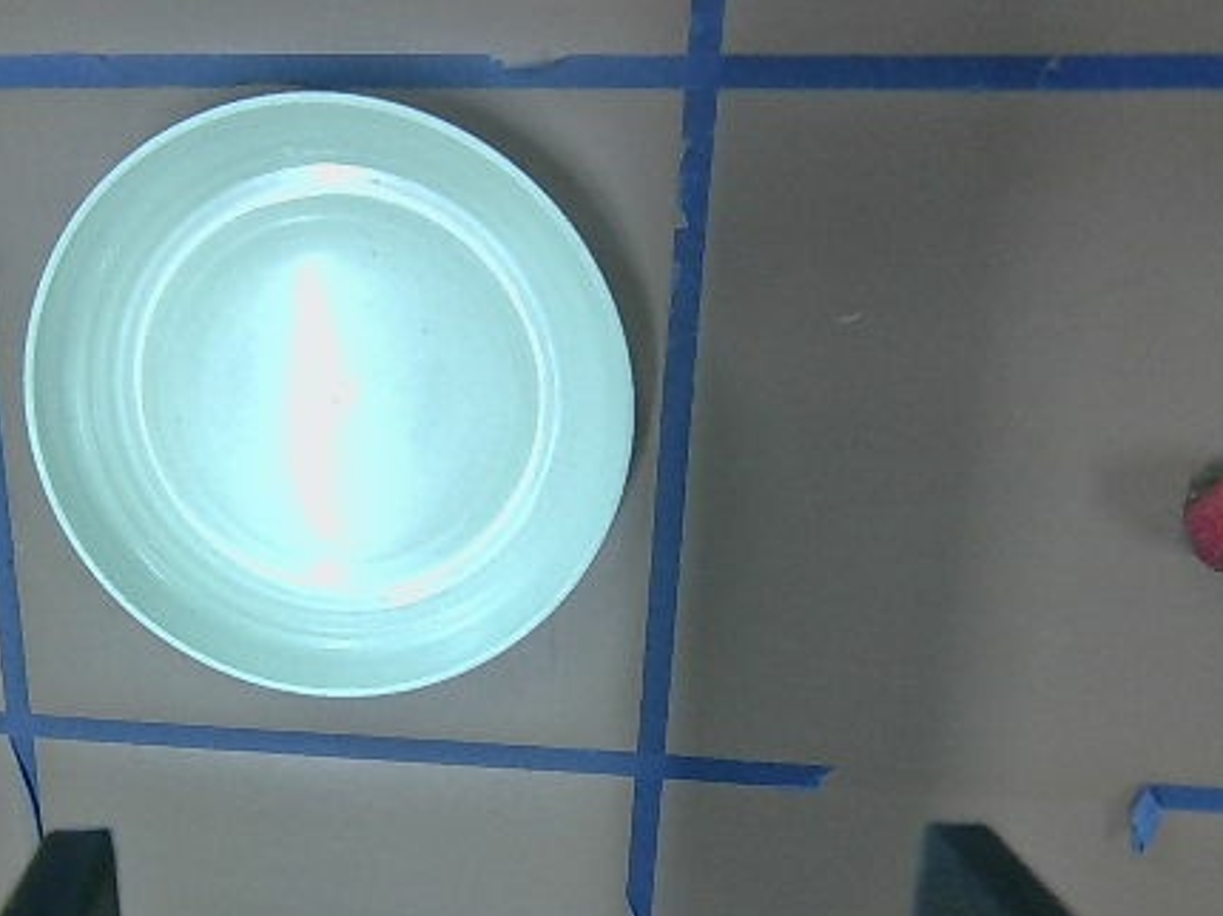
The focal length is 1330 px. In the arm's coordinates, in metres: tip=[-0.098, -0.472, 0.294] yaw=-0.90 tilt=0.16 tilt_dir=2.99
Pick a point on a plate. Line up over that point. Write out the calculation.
Plate: at (328, 391)
Spot straight below the gripper: (572, 388)
Offset right in the picture ≈ -0.081 m
Offset up in the picture ≈ -0.002 m
Picture right, in the arm's axes = (cos(yaw), sin(yaw)) = (cos(-0.90), sin(-0.90)) = (0.622, -0.783)
Picture up, in the arm's axes = (-sin(yaw), cos(yaw)) = (0.783, 0.622)
Move = offset right * picture right + offset up * picture up = -0.081 * (0.622, -0.783) + (-0.002) * (0.783, 0.622) = (-0.052, 0.062) m
Goal = tip + move = (-0.098, -0.472) + (-0.052, 0.062) = (-0.150, -0.410) m
Length of the move = sqrt((-0.052)^2 + 0.062^2) = 0.081 m
Lined up before moving (within 0.02 m)? 0.081 >= 0.02, so no
